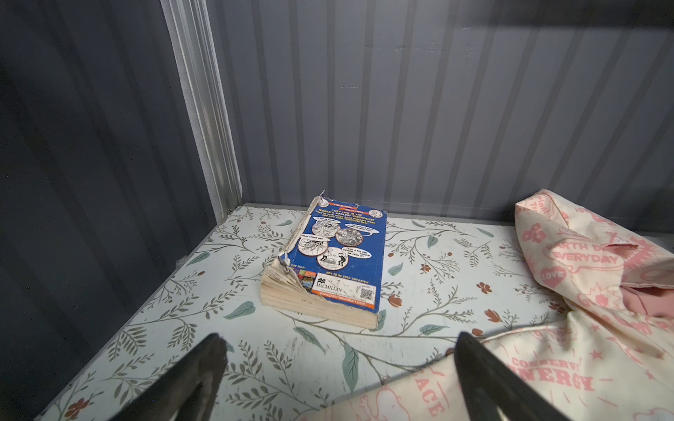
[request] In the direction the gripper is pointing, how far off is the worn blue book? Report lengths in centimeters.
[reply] 17.3
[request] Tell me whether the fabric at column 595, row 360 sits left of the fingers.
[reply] No
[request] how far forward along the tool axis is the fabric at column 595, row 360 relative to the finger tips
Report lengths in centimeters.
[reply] 6.7
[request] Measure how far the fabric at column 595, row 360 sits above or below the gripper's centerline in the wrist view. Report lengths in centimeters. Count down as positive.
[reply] 11.7
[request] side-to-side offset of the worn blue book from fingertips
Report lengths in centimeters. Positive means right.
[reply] -0.7
